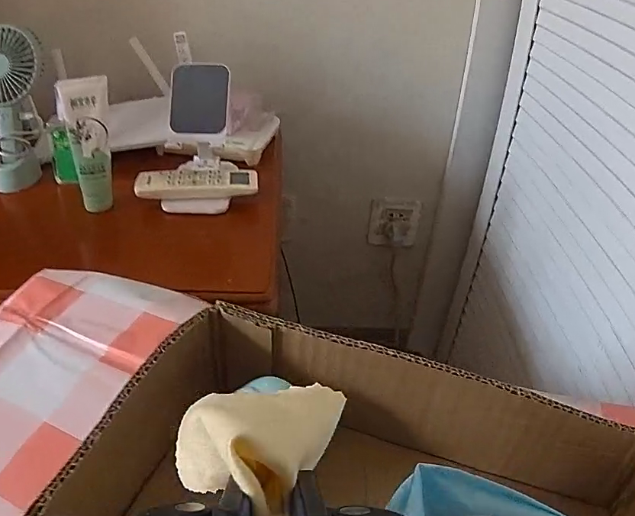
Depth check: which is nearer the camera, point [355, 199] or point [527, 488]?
It looks like point [527, 488] is nearer.

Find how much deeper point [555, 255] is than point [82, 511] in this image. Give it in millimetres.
That's about 456 mm.

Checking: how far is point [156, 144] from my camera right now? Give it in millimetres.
Roughly 695 mm from the viewpoint.

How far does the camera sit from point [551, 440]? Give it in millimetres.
Point [551, 440] sits about 254 mm away.

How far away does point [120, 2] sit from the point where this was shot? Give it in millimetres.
727 mm.

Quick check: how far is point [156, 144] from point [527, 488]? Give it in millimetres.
Estimated: 592 mm.

